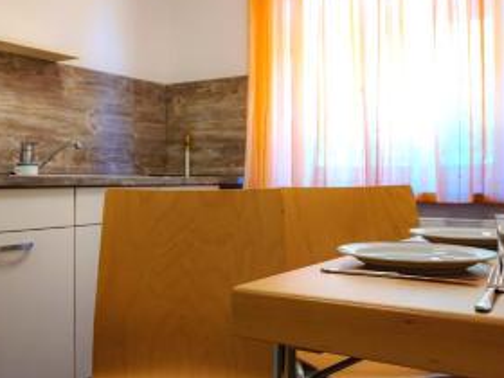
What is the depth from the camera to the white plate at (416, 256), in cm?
76.1
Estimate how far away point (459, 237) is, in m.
1.084
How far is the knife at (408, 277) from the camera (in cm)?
70.6
